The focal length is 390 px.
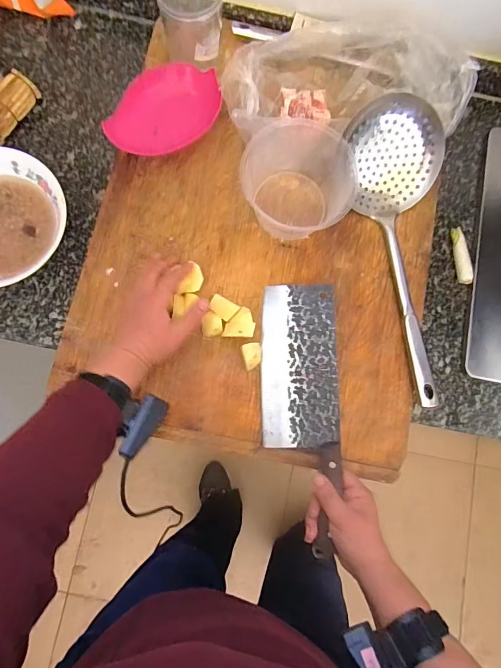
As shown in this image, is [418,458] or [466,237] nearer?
[466,237]

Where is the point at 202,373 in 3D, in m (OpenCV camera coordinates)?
(-0.061, 0.051, 0.497)

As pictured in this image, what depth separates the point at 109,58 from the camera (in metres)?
0.578

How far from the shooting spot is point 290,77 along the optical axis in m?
0.520

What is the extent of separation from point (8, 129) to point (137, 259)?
0.876 ft

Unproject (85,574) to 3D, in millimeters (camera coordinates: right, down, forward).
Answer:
(-514, 749, 1201)

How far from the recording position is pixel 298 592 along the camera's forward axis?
3.321ft

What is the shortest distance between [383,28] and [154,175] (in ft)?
1.112

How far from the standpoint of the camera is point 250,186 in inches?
19.11

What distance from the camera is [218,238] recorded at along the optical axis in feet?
1.716

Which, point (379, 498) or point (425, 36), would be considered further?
point (379, 498)

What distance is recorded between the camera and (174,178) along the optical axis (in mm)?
532

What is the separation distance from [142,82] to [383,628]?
674mm

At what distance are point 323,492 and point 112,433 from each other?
242 mm

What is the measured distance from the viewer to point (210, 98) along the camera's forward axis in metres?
0.512

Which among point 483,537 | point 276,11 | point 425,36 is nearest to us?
point 425,36

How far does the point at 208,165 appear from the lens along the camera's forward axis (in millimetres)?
536

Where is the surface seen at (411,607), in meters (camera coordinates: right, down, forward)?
(0.154, 0.264, 0.372)

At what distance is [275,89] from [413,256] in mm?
295

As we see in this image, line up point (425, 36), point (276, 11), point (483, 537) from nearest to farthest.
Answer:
1. point (425, 36)
2. point (276, 11)
3. point (483, 537)

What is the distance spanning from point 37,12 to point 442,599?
1.722 meters

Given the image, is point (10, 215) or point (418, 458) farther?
point (418, 458)

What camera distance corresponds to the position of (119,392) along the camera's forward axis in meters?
0.403
